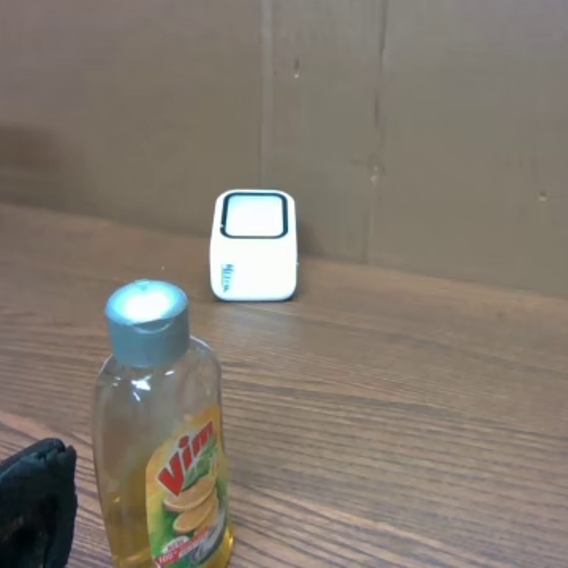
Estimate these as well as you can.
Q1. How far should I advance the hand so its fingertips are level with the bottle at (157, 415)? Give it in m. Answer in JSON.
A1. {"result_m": 0.098}

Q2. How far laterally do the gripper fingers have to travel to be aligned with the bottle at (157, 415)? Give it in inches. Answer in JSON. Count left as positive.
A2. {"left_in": 3.1}

